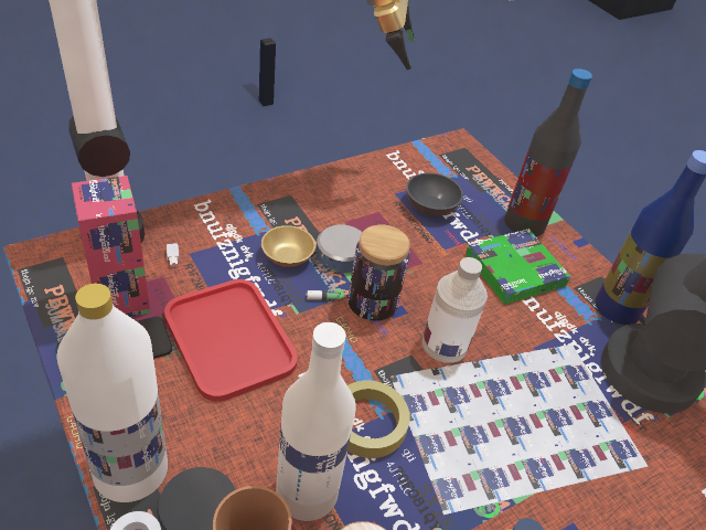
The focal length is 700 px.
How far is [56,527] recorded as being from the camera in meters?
1.396

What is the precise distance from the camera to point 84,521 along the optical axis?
1410 millimetres

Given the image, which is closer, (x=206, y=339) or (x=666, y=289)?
(x=666, y=289)

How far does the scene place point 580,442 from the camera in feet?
3.118

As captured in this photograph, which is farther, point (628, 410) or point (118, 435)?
point (628, 410)

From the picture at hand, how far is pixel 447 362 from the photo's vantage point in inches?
40.16

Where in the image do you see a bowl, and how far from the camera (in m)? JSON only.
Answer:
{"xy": [288, 245], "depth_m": 1.149}

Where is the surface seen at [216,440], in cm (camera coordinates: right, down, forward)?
(-17.3, 22.2, 89.0)

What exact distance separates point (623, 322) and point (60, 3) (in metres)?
0.918

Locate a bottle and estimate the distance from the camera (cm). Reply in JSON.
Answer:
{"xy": [548, 161], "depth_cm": 112.9}

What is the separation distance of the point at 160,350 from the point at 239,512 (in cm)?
28.6

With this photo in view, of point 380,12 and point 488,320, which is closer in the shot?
point 380,12

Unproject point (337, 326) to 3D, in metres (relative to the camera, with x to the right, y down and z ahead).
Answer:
(-0.015, 0.057, 0.653)

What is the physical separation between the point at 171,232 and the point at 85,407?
0.501 m

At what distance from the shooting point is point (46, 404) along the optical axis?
1586 mm

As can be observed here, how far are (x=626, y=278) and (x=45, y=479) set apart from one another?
1.206 metres

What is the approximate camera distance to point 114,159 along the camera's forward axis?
0.979 meters

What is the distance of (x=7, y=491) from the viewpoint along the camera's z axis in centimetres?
143.5

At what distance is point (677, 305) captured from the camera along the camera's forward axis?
892 millimetres
